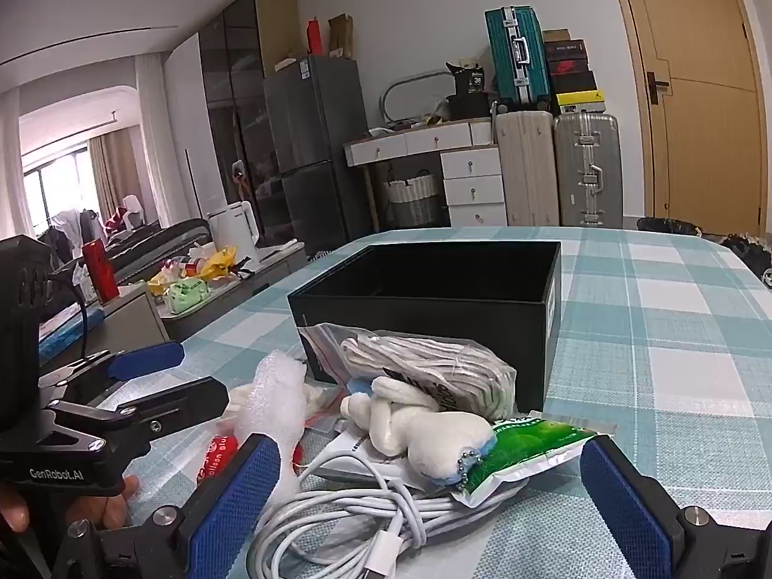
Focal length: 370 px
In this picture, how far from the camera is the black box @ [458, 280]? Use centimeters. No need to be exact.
32

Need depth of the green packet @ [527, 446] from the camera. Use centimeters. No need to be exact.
15

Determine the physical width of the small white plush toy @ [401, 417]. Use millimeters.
33

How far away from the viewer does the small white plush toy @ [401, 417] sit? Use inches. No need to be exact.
7

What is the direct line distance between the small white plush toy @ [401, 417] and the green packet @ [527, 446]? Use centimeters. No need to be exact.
6

